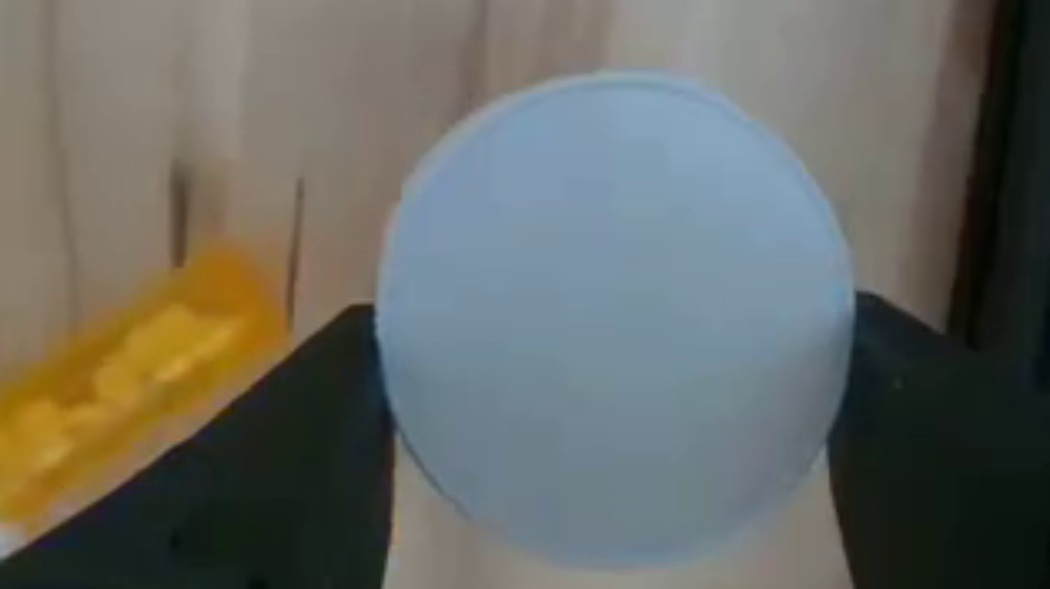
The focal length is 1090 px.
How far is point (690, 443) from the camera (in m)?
0.094
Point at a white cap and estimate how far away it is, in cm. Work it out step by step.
Position in the image: (613, 322)
Endpoints: (615, 75), (615, 567)
Apparent span = 567 − 75 = 492 px
Real span ≈ 4.3 cm
Distance = focal length × real span ÷ apparent span = 1090 × 4.3 ÷ 492 = 9.5 cm
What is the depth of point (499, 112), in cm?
9.4
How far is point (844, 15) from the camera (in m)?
0.205
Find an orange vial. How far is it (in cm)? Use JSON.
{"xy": [48, 440], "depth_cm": 17.5}
